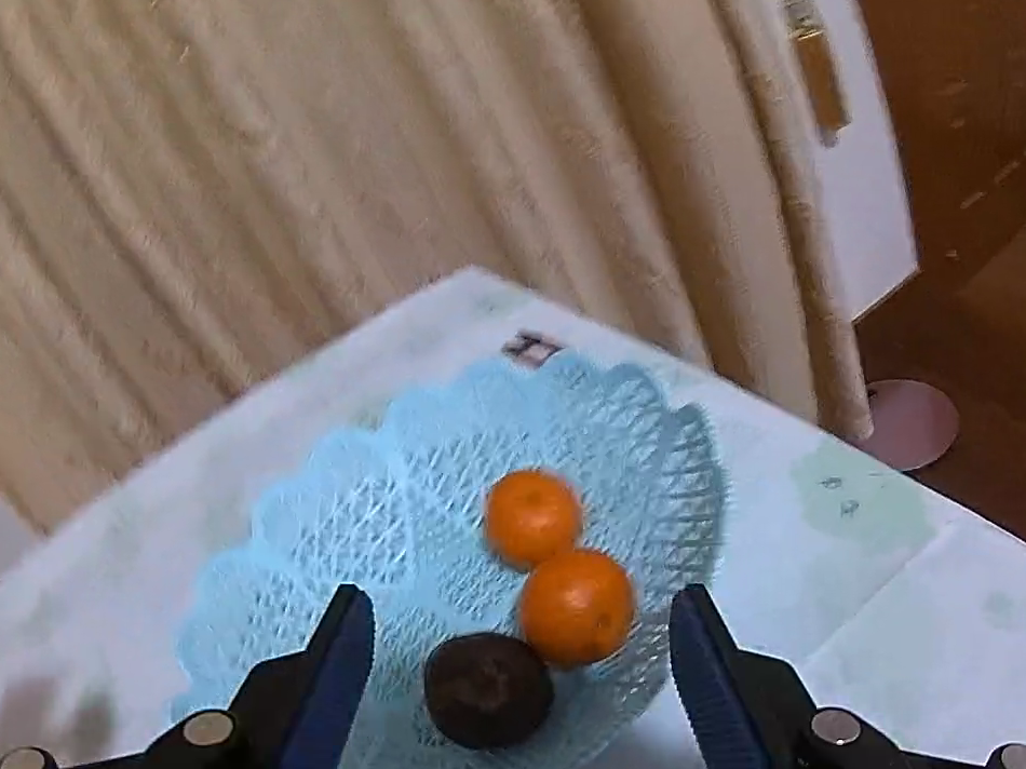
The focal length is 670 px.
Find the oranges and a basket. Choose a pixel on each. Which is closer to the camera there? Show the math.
Oranges: pixel (577, 603), depth ≈ 21.1 cm
Basket: pixel (328, 503), depth ≈ 31.5 cm
Compare the depths: 21.1 < 31.5
Closer: oranges
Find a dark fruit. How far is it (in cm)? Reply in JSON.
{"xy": [489, 687], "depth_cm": 20.4}
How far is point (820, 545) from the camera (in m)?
0.22
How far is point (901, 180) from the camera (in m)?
1.26
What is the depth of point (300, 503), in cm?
31.0
